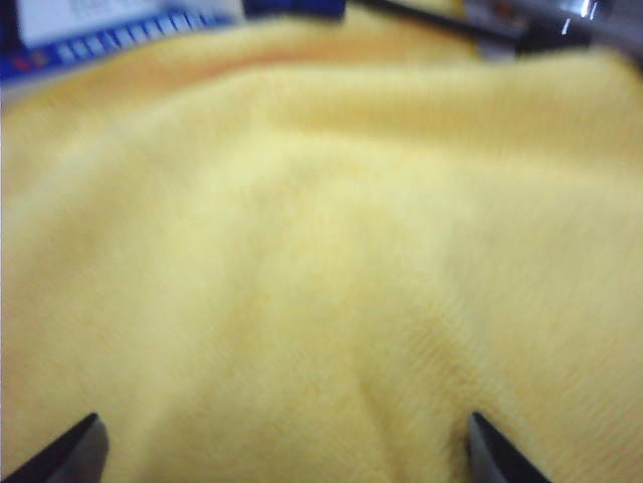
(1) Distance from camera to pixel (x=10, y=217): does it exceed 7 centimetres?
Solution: Yes.
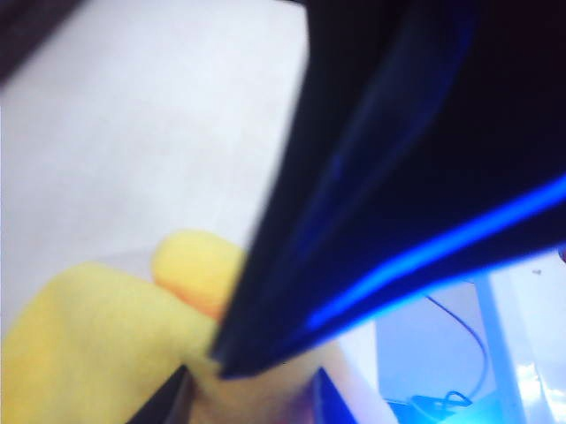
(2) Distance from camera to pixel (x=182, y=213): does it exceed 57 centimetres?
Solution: No.
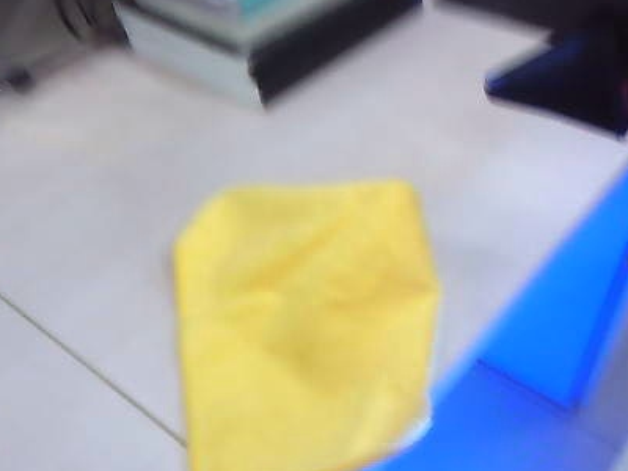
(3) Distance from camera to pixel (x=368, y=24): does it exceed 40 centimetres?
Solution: Yes.
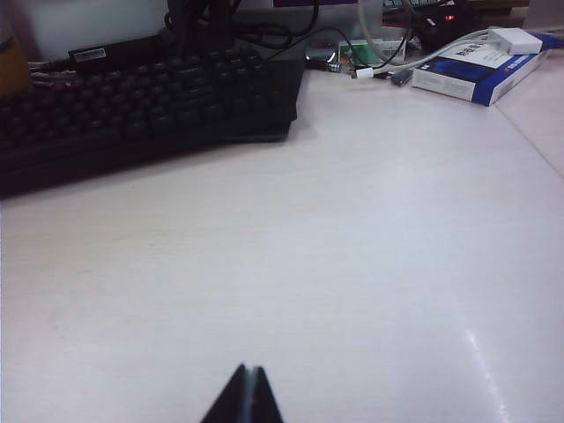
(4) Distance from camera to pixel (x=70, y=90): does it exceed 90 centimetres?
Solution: No.
